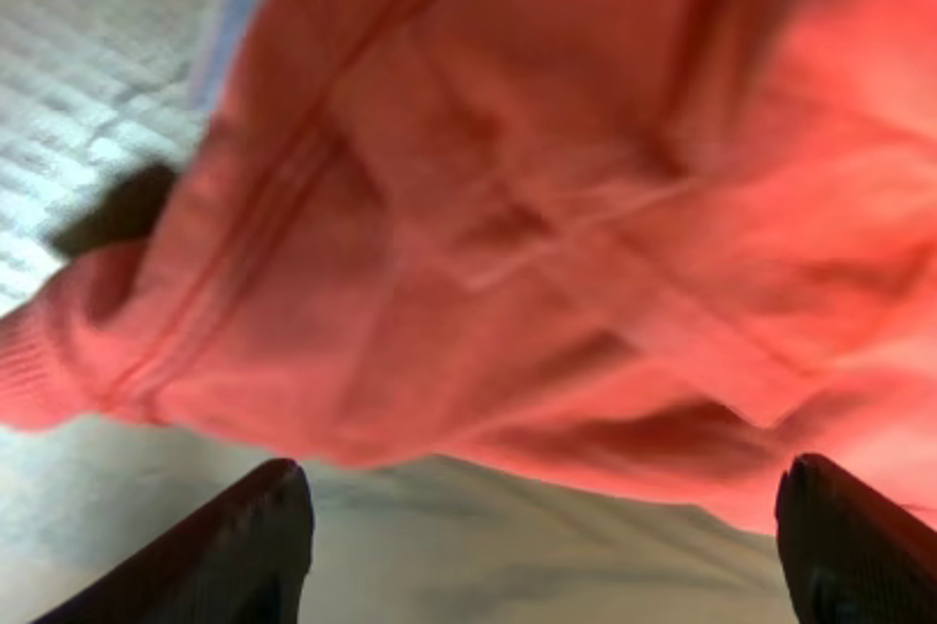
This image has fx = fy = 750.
Where does the fabric at pixel (737, 160) sit laterally compared with the fingertips? Round it.
Answer:
4 centimetres to the right
How far does the hand have to reach forward to get level with the fabric at pixel (737, 160)? Round it.
Answer:
9 centimetres
Identify whether the end effector should move up or down in the wrist image to point at the fabric at pixel (737, 160).
Answer:
Up
